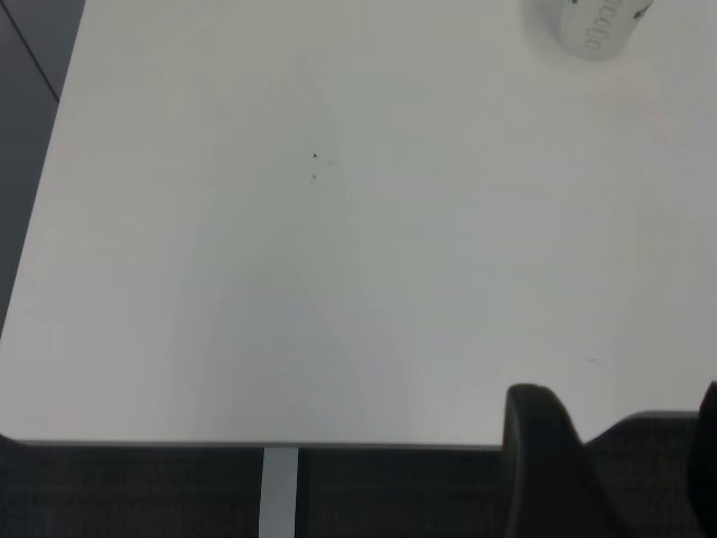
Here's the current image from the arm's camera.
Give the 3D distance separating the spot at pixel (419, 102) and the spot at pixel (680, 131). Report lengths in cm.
Close to 21.6 cm.
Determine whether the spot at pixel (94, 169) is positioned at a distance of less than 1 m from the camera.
Yes.
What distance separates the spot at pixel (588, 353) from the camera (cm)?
The camera is 48.9 cm from the spot at pixel (588, 353).
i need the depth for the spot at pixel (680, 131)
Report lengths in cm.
The depth is 57.3 cm.
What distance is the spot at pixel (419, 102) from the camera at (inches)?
About 23.0 in.
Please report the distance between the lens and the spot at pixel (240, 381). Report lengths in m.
I'd say 0.479 m.
